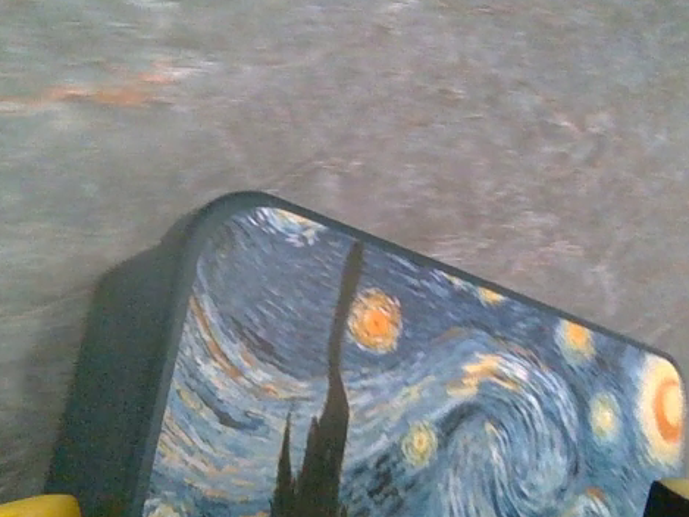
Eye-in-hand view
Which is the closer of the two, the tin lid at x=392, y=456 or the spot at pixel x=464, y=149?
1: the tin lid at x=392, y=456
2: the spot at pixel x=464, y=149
1

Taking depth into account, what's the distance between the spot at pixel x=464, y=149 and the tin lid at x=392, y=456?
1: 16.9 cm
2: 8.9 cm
1

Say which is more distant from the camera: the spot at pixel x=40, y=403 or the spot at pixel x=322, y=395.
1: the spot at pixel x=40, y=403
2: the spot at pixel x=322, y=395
1

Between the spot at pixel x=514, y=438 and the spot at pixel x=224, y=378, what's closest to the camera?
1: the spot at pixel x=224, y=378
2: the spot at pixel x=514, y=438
1

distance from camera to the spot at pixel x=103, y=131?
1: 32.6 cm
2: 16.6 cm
2

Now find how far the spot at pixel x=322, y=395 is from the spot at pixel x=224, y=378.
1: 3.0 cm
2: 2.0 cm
2

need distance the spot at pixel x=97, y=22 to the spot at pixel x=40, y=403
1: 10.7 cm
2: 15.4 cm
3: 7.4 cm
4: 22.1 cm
1

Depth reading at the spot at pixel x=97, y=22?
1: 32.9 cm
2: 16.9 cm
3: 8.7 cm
2

